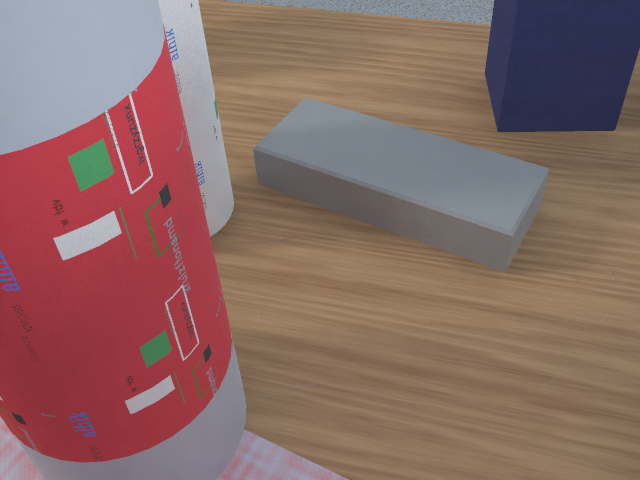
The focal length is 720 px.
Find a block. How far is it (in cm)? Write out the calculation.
Pixel: (404, 180)
Opposite edges: (273, 129), (531, 222)
Apparent span = √((531 - 273)² + (222 - 129)²) = 274 px
Actual span ≈ 12.7 cm
Distance = focal length · actual span / apparent span = 720 · 12.7 / 274 = 33.4 cm
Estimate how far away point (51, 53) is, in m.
0.12
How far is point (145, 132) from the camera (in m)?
0.15
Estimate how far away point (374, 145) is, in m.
0.33
